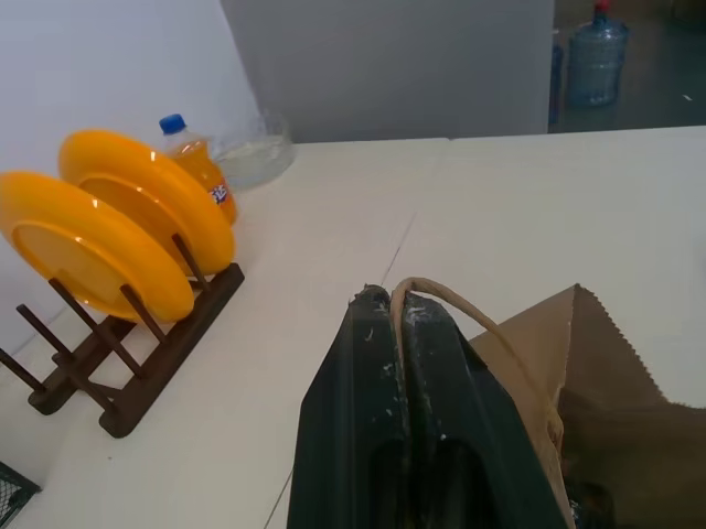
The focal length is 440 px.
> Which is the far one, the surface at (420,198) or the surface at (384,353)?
As for the surface at (420,198) and the surface at (384,353), the farther away is the surface at (420,198).
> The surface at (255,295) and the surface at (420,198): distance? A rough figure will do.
The actual distance between the surface at (255,295) and the surface at (420,198) is close to 24 centimetres.
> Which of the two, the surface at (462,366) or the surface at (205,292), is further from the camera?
As for the surface at (462,366) and the surface at (205,292), the farther away is the surface at (205,292).
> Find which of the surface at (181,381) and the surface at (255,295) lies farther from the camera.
Seen from the camera, of the surface at (181,381) and the surface at (255,295) the further one is the surface at (255,295).
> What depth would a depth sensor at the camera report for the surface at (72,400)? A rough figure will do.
The image puts the surface at (72,400) at a depth of 43 centimetres.
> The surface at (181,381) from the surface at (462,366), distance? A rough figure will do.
The actual distance between the surface at (181,381) and the surface at (462,366) is close to 40 centimetres.
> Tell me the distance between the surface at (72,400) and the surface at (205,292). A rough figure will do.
The distance from the surface at (72,400) to the surface at (205,292) is 17 centimetres.
